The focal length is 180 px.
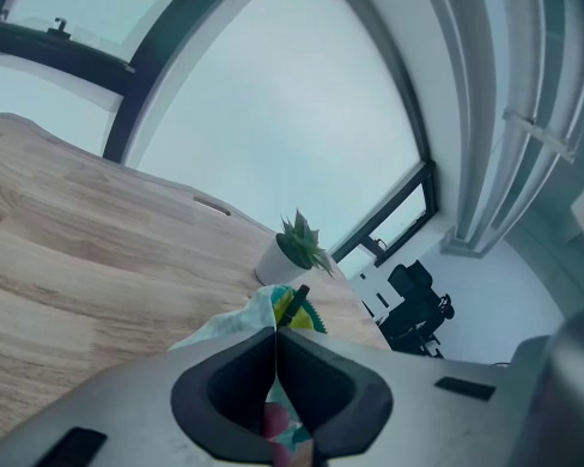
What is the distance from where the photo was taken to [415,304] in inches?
64.84

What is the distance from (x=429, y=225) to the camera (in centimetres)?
195.1

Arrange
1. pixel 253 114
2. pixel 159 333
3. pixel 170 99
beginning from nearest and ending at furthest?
pixel 159 333 < pixel 170 99 < pixel 253 114

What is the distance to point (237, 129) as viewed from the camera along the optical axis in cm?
71.1

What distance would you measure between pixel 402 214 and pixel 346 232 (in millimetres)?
718

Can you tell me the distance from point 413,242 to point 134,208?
98.81 inches

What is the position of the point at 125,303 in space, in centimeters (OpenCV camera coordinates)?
(-20.2, 8.5, 15.7)

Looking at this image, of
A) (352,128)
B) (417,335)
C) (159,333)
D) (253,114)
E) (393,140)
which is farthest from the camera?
(417,335)

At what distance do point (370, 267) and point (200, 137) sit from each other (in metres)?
1.298

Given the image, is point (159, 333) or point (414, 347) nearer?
point (159, 333)

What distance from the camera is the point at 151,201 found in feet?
1.027

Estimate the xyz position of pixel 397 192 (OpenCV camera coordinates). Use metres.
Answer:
(0.885, -0.347, 1.404)

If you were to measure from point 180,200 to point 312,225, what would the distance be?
1045 mm

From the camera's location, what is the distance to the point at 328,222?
1.391 meters

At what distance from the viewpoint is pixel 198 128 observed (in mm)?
635

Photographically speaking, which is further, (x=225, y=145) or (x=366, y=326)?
(x=225, y=145)

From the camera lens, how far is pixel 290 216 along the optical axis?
1.186 meters

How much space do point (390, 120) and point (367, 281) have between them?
42.83 inches

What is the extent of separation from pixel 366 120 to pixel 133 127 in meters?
1.121

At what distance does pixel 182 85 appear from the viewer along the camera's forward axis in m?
0.499

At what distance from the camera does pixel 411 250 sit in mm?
2023

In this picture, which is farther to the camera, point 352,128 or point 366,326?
point 352,128

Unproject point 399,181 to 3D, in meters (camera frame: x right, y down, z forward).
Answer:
(0.902, -0.439, 1.401)
